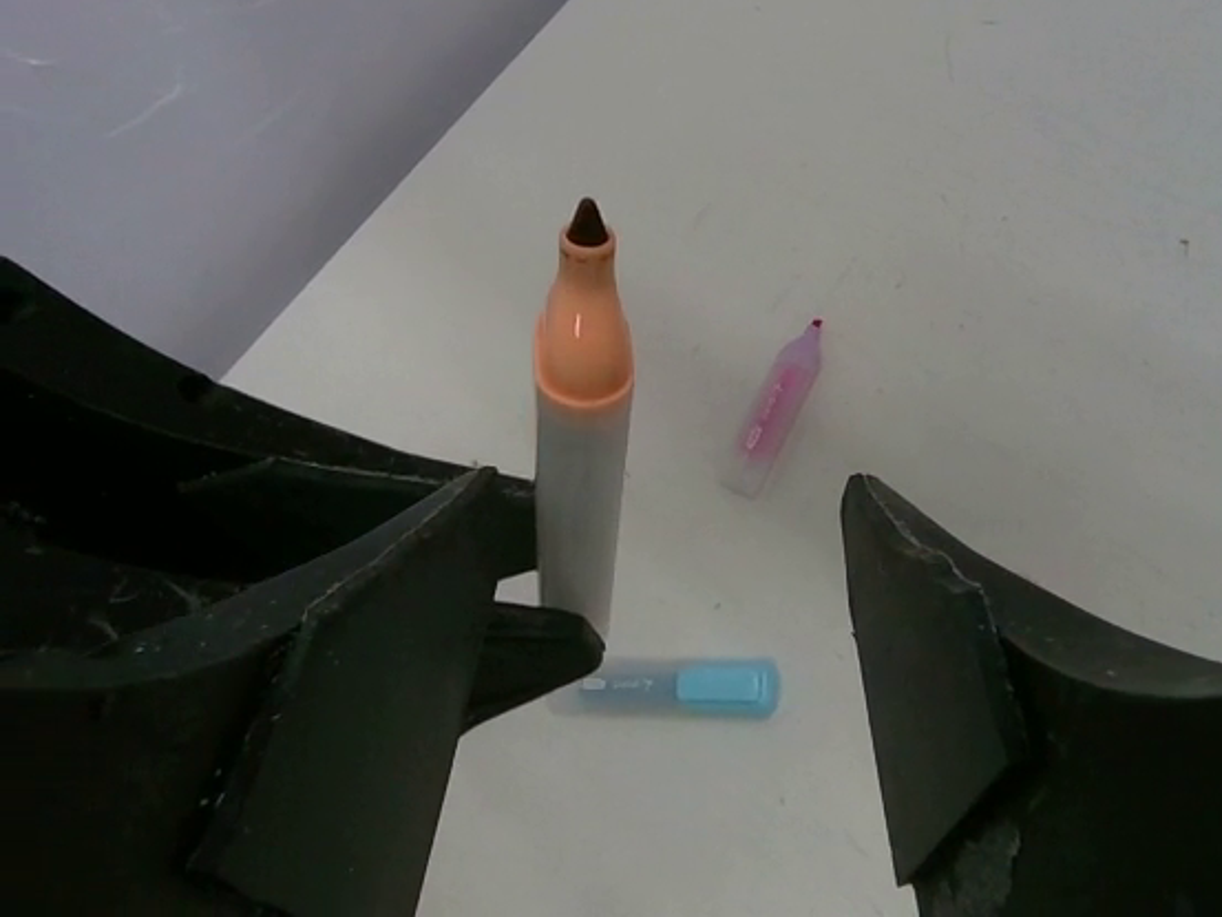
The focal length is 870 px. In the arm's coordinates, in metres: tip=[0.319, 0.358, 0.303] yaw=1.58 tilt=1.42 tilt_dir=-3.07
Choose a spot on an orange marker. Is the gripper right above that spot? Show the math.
Orange marker: pixel (582, 332)
Spot straight below the gripper: (671, 496)
Gap right in the image ≈ 0.006 m, ignoring height (the point only appears left of the landing spot because of the viewpoint)
Gap up in the image ≈ 0.005 m
Image right, in the arm's axes = (cos(yaw), sin(yaw)) = (cos(1.58), sin(1.58)) = (-0.009, 1.000)
Image up, in the arm's axes = (-sin(yaw), cos(yaw)) = (-1.000, -0.009)
Move = gap right × image right + gap up × image up = 0.006 × (-0.009, 1.000) + 0.005 × (-1.000, -0.009) = (-0.005, 0.006) m
New position = tip + move = (0.319, 0.358) + (-0.005, 0.006) = (0.314, 0.364) m
Length of the move = √((-0.005)² + 0.006²) = 0.008 m
Lined up (within 0.02 m)? 0.008 < 0.02, so yes
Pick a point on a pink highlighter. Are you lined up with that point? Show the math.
Pink highlighter: pixel (787, 385)
Spot straight below the gripper: (671, 496)
Gap right in the image ≈ -0.050 m, ignoring height (the point only appears right of the landing spot because of the viewpoint)
Gap up in the image ≈ 0.175 m
Image right, in the arm's axes = (cos(yaw), sin(yaw)) = (cos(1.58), sin(1.58)) = (-0.009, 1.000)
Image up, in the arm's axes = (-sin(yaw), cos(yaw)) = (-1.000, -0.009)
Move = gap right × image right + gap up × image up = -0.050 × (-0.009, 1.000) + 0.175 × (-1.000, -0.009) = (-0.175, -0.052) m
New position = tip + move = (0.319, 0.358) + (-0.175, -0.052) = (0.144, 0.306) m
Length of the move = √((-0.175)² + (-0.052)²) = 0.183 m
Lined up (within 0.02 m)? 0.183 ≥ 0.02, so no
